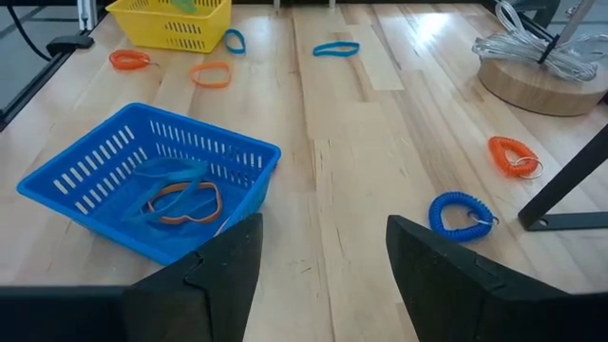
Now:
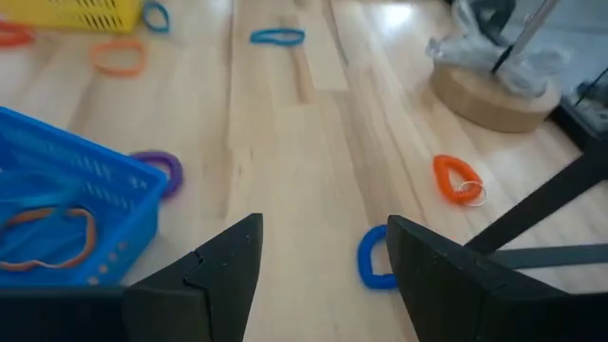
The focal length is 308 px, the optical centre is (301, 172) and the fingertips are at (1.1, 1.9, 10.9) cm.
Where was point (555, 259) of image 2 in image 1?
out of view
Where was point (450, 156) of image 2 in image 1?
[504, 137]
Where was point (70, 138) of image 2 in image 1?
[200, 124]
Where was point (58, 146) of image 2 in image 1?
[189, 134]
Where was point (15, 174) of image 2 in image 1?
[157, 159]
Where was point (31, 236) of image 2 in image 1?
[179, 200]
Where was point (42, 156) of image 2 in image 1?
[176, 143]
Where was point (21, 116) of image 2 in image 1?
[160, 110]
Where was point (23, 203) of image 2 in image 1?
[169, 177]
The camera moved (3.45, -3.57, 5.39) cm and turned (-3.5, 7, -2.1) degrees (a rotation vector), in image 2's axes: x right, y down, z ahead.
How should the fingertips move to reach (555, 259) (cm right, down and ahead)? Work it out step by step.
Match in image 1: out of view, so can't triangulate
Depth ~ 24.7 cm
Right of the camera ~ 20.6 cm
Down from the camera ~ 7.1 cm
From the fingertips = (right, down, depth) - fingertips = (20.6, 7.1, 24.7) - (1.1, 1.9, 10.9) = (19.5, 5.2, 13.8) cm
Is that point where the fingertips would close? no
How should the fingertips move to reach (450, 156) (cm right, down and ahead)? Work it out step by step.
Match in image 1: (504, 137)
Lens distortion: small
With the camera's turn undone = (504, 137) rotated by (3.5, -7, 2.1) degrees = (456, 127)
Disparity in y = 127 - 156 = -29 px
Pixels from centre = 127 - 172 = -45 px
Depth = (focal length * move down - pixels from centre * move ahead) / disparity = (308 * (-3.57) - (-45) * 5.39) / (-29) = (-1099.56 - (-242.55)) / (-29) = -857.01 / (-29) = 29.6 cm
Right of the camera = (x - centre x) * depth / focal length = (450 - 301) * 29.6 / 308 = 14.3 cm
Down from the camera = (y - centre y) * depth / focal length = (156 - 172) * 29.6 / 308 = -1.5 cm
From the fingertips = (right, down, depth) - fingertips = (14.3, -1.5, 29.6) - (1.1, 1.9, 10.9) = (13.2, -3.4, 18.7) cm
Is that point where the fingertips would close? no
